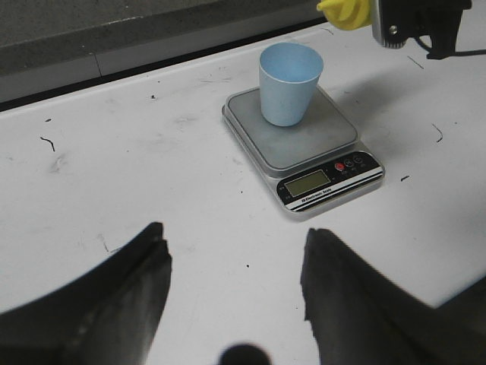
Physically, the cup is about 100 millimetres in length.
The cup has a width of 65 millimetres.
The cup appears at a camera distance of 473 millimetres.
